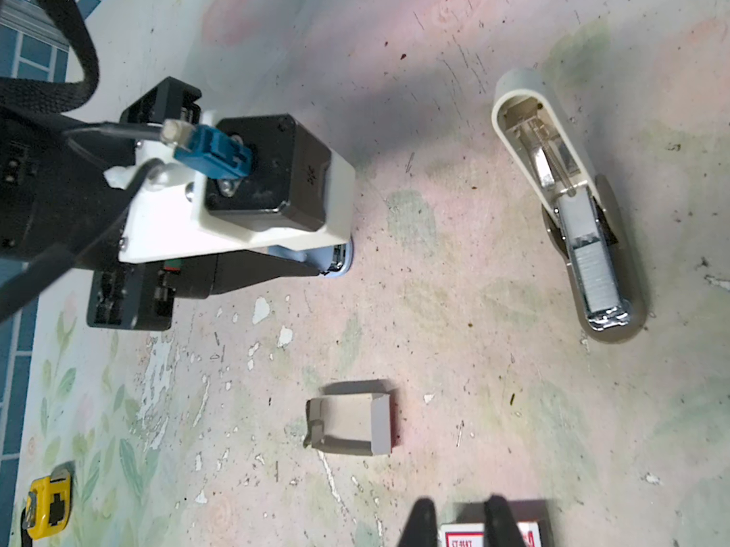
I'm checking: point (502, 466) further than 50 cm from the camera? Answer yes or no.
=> No
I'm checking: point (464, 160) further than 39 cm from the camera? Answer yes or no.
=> No
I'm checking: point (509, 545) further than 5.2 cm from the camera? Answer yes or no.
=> Yes
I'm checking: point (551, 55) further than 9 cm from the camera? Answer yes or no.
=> Yes
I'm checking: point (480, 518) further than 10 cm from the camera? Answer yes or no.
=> Yes
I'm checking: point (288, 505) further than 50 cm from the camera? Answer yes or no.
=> No
